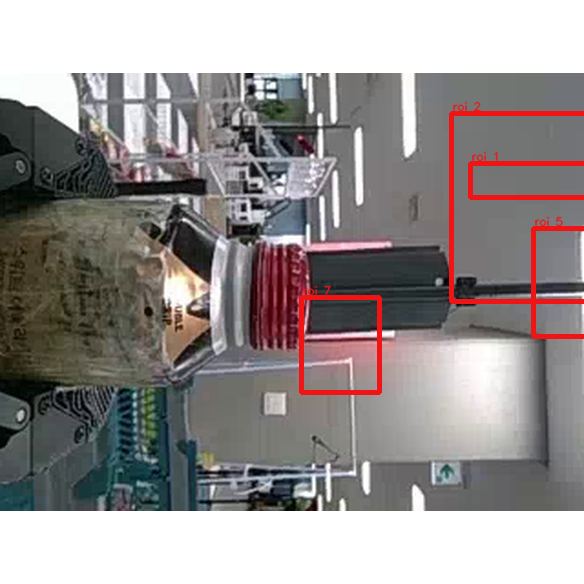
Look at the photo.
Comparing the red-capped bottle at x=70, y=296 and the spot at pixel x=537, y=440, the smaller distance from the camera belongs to the red-capped bottle at x=70, y=296.
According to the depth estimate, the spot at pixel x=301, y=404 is two hundred thirty-one centimetres from the camera.
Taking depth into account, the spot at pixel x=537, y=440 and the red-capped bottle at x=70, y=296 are two hundred eighty-one centimetres apart.
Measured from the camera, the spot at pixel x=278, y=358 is two hundred thirty centimetres away.
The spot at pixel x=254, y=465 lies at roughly two hundred twenty-six centimetres from the camera.
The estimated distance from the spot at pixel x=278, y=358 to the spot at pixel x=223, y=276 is two hundred twenty centimetres.
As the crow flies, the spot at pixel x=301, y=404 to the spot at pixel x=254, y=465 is forty-five centimetres.
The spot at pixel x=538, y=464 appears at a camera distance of two hundred forty-one centimetres.
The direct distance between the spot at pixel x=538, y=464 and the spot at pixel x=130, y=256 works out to two hundred ninety-one centimetres.
